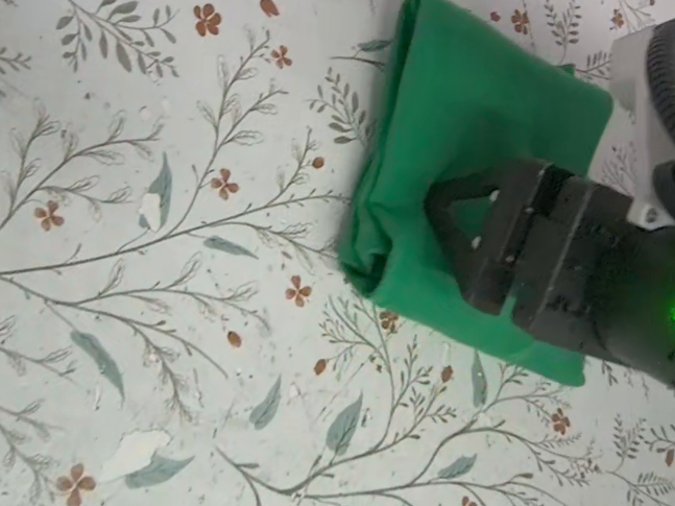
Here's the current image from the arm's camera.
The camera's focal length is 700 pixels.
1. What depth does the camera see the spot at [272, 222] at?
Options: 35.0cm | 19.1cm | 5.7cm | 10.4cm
35.0cm
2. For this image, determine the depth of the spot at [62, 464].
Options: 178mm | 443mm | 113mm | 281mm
281mm
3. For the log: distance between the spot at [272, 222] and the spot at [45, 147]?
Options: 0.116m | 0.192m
0.116m
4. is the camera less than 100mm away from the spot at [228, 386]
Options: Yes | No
No
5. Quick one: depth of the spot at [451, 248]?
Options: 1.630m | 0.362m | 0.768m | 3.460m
0.362m
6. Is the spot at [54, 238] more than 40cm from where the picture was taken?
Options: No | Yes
No
